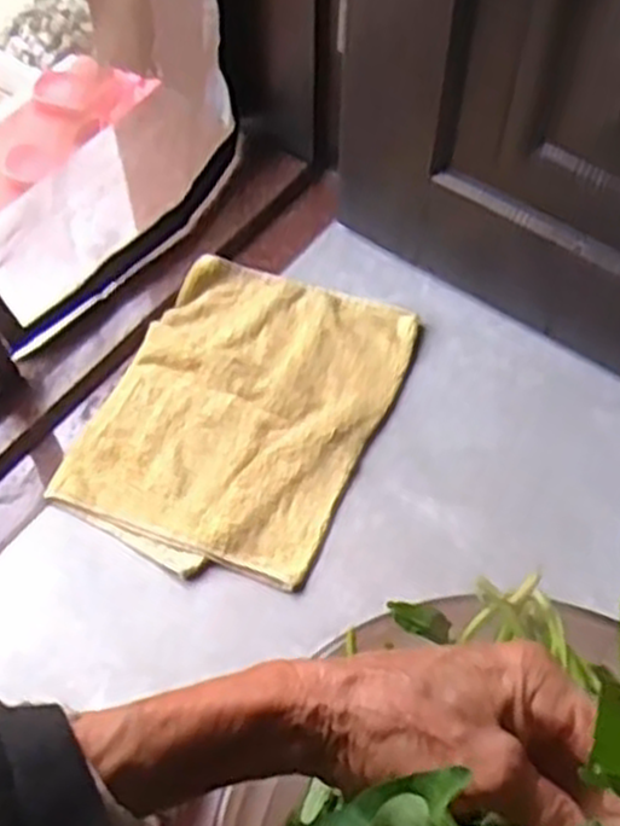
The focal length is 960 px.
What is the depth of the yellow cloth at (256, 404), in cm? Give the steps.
Endpoints: (307, 284), (163, 569)
Actual span ≈ 30.5 cm
Span in the image = √((307 − 163)² + (569 − 284)²) = 319 px
Depth = focal length × actual span / span in the image = 960 × 30.5 / 319 = 91.8 cm
